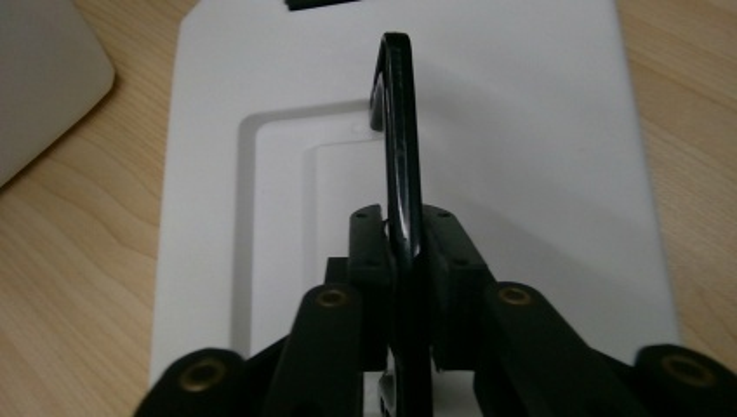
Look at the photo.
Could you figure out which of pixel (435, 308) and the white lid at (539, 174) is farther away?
The white lid at (539, 174)
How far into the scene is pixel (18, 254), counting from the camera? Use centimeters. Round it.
19 centimeters
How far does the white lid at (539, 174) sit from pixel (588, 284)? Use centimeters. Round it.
4 centimeters
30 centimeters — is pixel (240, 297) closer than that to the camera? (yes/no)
Yes
